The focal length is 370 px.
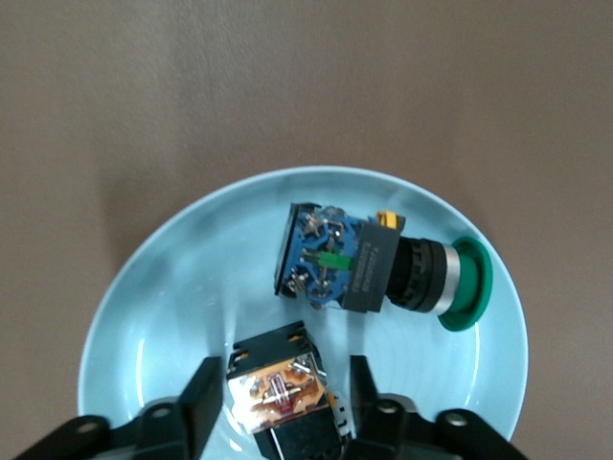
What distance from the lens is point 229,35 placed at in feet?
0.463

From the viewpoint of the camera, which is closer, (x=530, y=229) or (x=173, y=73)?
(x=173, y=73)

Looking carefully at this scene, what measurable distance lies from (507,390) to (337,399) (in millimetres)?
78

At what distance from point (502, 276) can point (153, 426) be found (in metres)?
0.139

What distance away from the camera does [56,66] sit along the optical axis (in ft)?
0.442

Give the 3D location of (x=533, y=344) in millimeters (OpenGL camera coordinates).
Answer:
(111, -55, -183)

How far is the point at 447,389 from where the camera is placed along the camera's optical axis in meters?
0.178

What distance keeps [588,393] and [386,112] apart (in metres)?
0.180

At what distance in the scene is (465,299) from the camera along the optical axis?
140mm

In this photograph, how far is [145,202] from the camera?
147mm

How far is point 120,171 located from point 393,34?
0.399ft

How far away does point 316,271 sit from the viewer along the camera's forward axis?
0.132m

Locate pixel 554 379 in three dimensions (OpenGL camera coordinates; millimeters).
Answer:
(125, -75, -188)

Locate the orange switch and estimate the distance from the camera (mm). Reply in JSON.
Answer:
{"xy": [285, 395], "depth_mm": 133}

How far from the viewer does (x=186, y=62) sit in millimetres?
141

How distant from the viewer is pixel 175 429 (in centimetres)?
10.3

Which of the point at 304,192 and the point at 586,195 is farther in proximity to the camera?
the point at 586,195

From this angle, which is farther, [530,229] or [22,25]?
[530,229]
